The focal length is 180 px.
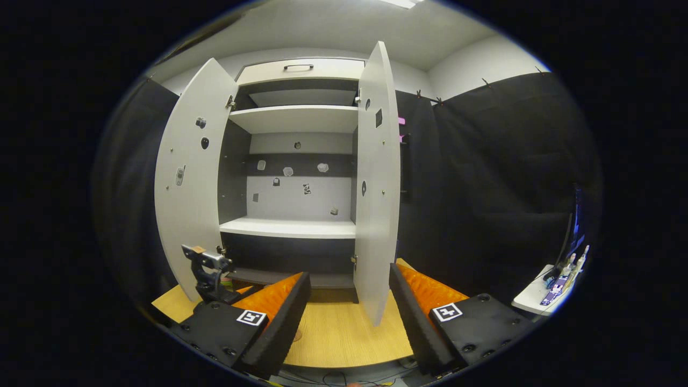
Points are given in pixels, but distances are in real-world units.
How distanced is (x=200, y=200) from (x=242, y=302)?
0.498 metres

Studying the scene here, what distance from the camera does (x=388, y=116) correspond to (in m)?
0.284

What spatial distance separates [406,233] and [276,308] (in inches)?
45.18

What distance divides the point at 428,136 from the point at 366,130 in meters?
0.905

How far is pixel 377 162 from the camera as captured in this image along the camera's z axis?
36.3 centimetres

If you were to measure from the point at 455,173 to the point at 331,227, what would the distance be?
96.4cm

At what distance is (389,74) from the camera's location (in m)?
0.271

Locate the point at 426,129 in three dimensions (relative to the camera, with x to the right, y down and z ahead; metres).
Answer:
(0.616, -0.582, 1.099)

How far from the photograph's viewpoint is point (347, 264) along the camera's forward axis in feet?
2.454

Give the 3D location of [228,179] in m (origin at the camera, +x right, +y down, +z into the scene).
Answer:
(-0.478, -0.084, 0.589)

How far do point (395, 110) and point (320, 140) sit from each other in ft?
1.965

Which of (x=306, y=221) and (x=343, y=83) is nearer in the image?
(x=343, y=83)

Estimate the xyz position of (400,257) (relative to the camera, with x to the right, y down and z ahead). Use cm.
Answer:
(39.7, 48.6, 111.9)

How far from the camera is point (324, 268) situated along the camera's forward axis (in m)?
0.699

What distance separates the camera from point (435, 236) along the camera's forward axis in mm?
1127

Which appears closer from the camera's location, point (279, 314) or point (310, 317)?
point (279, 314)

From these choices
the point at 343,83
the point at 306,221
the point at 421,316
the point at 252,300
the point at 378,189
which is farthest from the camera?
the point at 306,221

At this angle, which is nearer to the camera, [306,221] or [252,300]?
[252,300]

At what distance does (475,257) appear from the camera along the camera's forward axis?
832 mm

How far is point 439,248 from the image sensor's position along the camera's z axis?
1.103 m

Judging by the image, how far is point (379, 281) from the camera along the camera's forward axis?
0.315 meters

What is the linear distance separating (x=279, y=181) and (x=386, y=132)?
0.654m

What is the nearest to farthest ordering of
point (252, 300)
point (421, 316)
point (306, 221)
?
point (421, 316) < point (252, 300) < point (306, 221)
